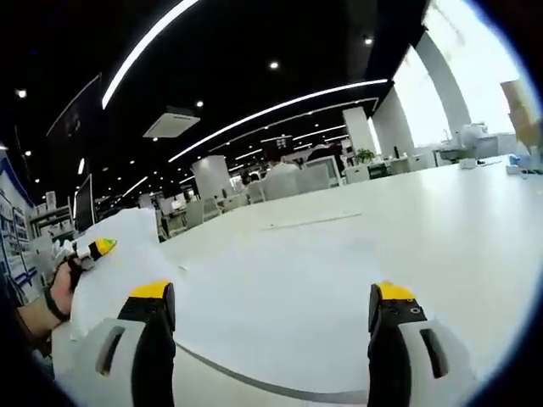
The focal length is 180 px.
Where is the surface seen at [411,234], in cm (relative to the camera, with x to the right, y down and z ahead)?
(21.0, 4.3, 20.8)

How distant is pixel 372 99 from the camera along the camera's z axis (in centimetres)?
426.7

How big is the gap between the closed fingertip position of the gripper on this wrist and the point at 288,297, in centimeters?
6.4

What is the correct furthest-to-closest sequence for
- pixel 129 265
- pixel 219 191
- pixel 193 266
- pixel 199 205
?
1. pixel 219 191
2. pixel 199 205
3. pixel 193 266
4. pixel 129 265

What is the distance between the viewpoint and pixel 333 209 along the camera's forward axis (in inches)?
19.69

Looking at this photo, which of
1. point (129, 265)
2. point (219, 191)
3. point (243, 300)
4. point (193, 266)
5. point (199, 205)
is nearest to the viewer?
point (243, 300)

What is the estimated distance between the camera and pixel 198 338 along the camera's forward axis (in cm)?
12.7

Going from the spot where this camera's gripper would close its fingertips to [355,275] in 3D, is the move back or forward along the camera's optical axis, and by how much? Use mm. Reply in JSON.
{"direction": "forward", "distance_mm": 49}

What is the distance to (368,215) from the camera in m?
0.353

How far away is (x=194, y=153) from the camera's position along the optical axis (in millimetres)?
5020

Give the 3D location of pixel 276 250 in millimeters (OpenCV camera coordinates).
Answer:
(8, 81, 320)

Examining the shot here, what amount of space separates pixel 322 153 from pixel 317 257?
8.058 ft

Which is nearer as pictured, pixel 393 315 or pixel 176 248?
pixel 393 315

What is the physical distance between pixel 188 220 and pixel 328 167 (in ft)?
6.685

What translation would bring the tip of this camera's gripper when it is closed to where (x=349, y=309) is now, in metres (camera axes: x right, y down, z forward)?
(0.058, 0.036, 0.000)

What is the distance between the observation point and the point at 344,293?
5.99 inches

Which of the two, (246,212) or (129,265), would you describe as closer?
(129,265)

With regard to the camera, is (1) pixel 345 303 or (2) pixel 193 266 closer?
(1) pixel 345 303

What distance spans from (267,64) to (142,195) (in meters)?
5.135

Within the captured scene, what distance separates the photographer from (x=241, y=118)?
4.139 m

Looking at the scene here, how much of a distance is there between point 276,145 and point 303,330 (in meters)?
3.189

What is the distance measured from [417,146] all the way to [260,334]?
4.541 m

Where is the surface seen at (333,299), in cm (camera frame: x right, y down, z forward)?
(5.9, 9.1, 15.0)

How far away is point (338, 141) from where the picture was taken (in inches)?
205.84

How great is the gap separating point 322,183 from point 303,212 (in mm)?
543

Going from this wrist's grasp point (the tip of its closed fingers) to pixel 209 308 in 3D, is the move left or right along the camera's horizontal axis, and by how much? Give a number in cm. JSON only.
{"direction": "left", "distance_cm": 8.5}

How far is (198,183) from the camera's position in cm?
495.3
